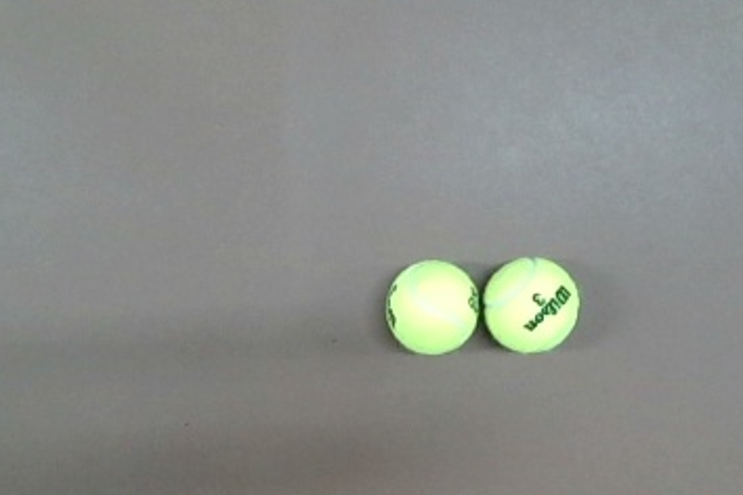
Please work out how wide the tennis ball seen at column 431, row 296 is. [inches] 2.6
distance camera the tennis ball seen at column 431, row 296
[inches] 22.2
